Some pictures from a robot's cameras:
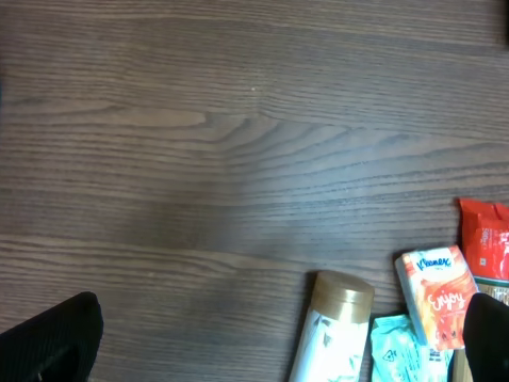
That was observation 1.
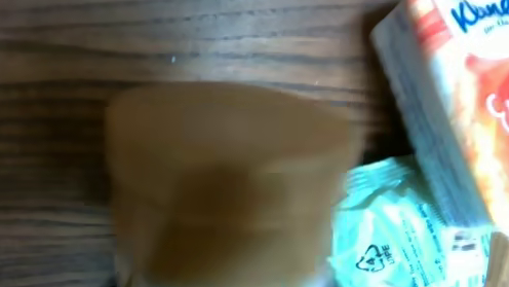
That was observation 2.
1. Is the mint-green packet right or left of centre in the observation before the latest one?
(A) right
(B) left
(A)
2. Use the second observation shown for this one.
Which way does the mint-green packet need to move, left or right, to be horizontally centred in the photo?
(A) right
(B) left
(B)
